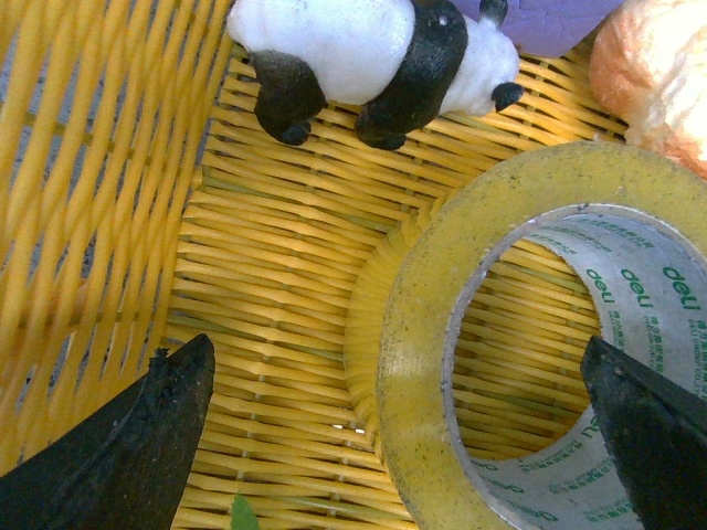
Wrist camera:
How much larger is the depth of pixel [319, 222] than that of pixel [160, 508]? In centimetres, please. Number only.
6.6
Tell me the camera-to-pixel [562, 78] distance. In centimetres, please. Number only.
16.1
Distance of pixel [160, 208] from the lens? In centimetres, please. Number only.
12.4
